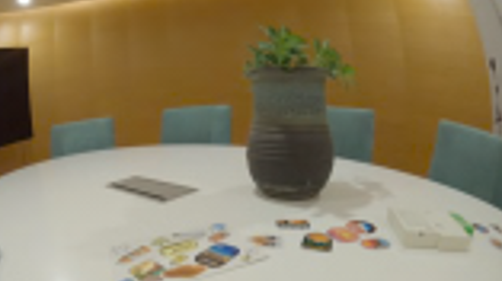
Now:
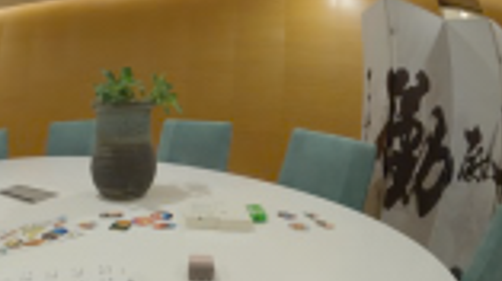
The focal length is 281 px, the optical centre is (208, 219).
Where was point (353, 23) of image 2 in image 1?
[460, 9]
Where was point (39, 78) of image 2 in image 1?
[142, 67]
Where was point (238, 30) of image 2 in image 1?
[349, 12]
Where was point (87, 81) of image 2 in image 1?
[196, 69]
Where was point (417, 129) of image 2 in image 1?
out of view
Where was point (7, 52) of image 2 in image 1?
[100, 42]
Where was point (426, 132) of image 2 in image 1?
out of view
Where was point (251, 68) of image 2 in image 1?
[370, 53]
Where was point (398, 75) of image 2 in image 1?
out of view
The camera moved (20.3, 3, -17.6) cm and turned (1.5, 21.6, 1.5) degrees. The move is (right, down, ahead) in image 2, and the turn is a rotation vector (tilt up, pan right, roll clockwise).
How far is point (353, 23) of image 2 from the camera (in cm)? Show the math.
Match in image 1: (460, 9)
Lens distortion: too large to triangulate
Estimated depth: about 182.2 cm
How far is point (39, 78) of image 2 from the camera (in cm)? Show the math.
Match in image 1: (142, 67)
Lens distortion: too large to triangulate
Estimated depth: about 255.2 cm
